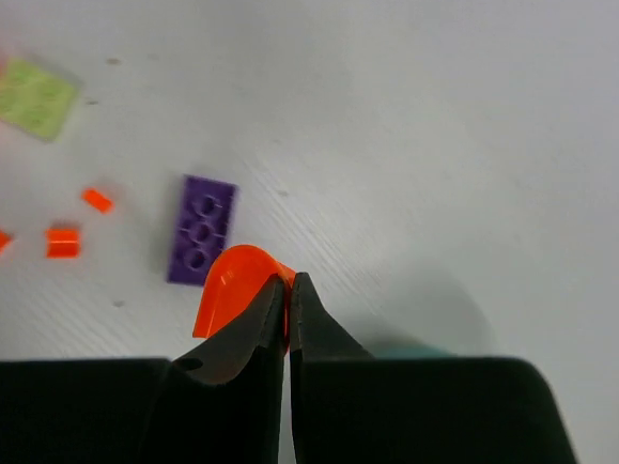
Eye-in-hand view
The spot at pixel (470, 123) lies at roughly thirty-three centimetres from the camera.
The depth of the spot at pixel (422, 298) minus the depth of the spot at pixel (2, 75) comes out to twelve centimetres.
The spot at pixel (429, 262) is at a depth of thirty-two centimetres.
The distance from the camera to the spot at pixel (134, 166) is twenty-five centimetres.
